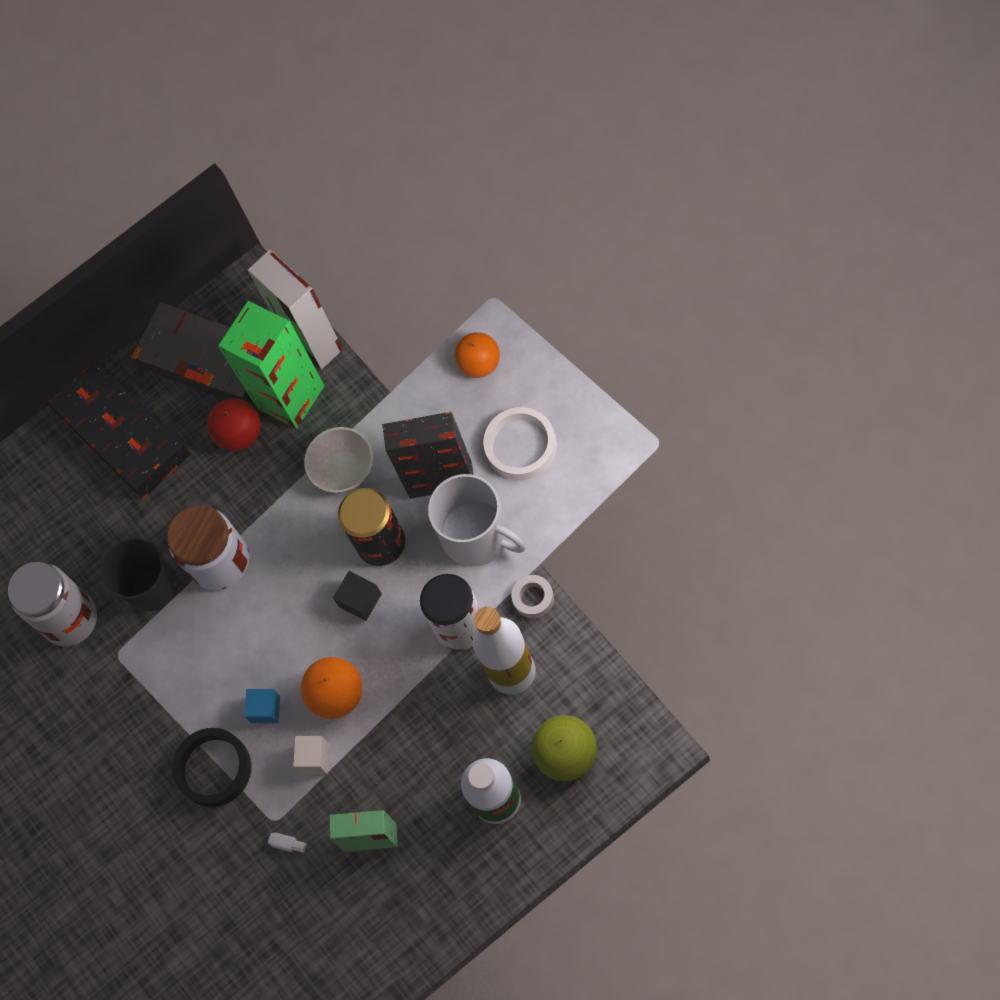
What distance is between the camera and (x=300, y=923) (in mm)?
2521

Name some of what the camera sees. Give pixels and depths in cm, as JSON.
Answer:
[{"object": "box", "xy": [363, 831], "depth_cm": 246.1}, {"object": "bottle", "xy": [491, 791], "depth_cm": 242.8}]

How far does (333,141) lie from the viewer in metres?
3.98

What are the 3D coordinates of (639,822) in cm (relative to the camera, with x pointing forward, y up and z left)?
(345.1, -54.1, -23.4)

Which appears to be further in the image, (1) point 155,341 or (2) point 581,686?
(1) point 155,341

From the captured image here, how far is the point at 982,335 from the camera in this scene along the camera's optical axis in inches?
144.45

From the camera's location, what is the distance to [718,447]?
366.3 centimetres

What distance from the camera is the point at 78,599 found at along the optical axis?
262.0 cm

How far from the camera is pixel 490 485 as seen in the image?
258.1 cm

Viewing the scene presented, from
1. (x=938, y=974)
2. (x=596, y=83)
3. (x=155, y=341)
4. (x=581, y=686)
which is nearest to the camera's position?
(x=581, y=686)

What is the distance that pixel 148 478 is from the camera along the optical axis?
2.72m

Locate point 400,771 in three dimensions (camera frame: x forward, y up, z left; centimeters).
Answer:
(257.0, -33.9, 12.4)

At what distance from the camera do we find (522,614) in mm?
2613

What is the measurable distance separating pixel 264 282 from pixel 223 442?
0.23 metres

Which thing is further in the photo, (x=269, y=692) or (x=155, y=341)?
(x=155, y=341)

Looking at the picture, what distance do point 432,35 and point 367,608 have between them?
1760mm

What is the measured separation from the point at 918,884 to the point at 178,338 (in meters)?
1.51

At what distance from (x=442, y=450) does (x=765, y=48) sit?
66.57 inches
